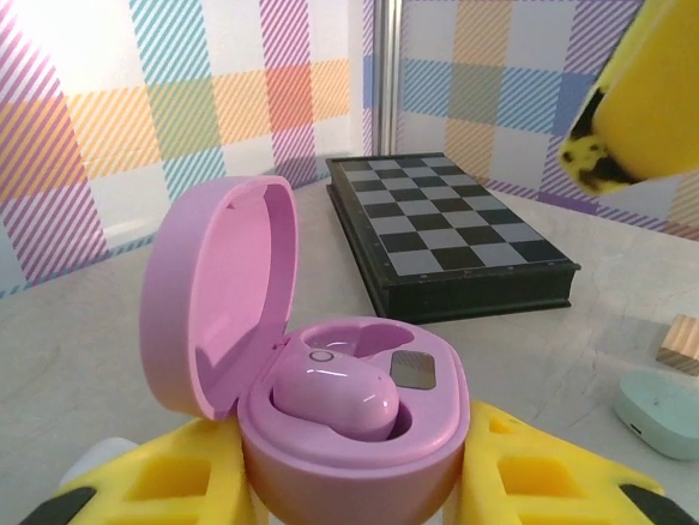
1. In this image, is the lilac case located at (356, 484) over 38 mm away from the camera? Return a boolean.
true
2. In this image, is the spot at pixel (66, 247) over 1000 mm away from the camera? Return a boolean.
false
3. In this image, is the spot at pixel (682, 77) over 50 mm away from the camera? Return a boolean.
true
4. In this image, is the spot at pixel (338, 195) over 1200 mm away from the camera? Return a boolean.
false
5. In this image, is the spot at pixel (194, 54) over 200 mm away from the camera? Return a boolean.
true
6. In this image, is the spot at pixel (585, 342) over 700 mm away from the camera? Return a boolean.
false
